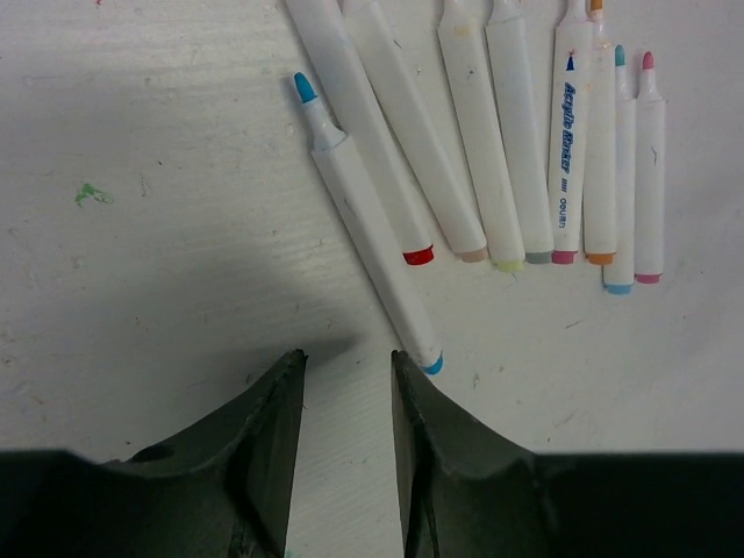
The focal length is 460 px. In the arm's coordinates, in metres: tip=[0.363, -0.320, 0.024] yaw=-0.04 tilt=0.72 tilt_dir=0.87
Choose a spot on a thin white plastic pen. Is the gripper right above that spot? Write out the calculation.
Thin white plastic pen: pixel (378, 47)
Going straight down, the gripper lands at: (338, 343)
Gap right in the image ≈ 0.009 m
Gap up in the image ≈ 0.093 m
Image right, in the arm's axes = (cos(yaw), sin(yaw)) = (cos(-0.04), sin(-0.04)) = (0.999, -0.040)
Image up, in the arm's axes = (-sin(yaw), cos(yaw)) = (0.040, 0.999)
Move = gap right × image right + gap up × image up = 0.009 × (0.999, -0.040) + 0.093 × (0.040, 0.999) = (0.013, 0.093) m
Goal = tip + move = (0.363, -0.320) + (0.013, 0.093) = (0.376, -0.227) m
Length of the move = √(0.013² + 0.093²) = 0.094 m
Lined up (within 0.02 m)? 0.094 ≥ 0.02, so no
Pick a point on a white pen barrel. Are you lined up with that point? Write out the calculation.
White pen barrel: pixel (319, 20)
Going straight down, the gripper lands at: (338, 343)
Gap right in the image ≈ -0.008 m
Gap up in the image ≈ 0.098 m
Image right, in the arm's axes = (cos(yaw), sin(yaw)) = (cos(-0.04), sin(-0.04)) = (0.999, -0.040)
Image up, in the arm's axes = (-sin(yaw), cos(yaw)) = (0.040, 0.999)
Move = gap right × image right + gap up × image up = -0.008 × (0.999, -0.040) + 0.098 × (0.040, 0.999) = (-0.004, 0.098) m
Goal = tip + move = (0.363, -0.320) + (-0.004, 0.098) = (0.359, -0.222) m
Length of the move = √((-0.004)² + 0.098²) = 0.098 m
Lined up (within 0.02 m)? 0.098 ≥ 0.02, so no
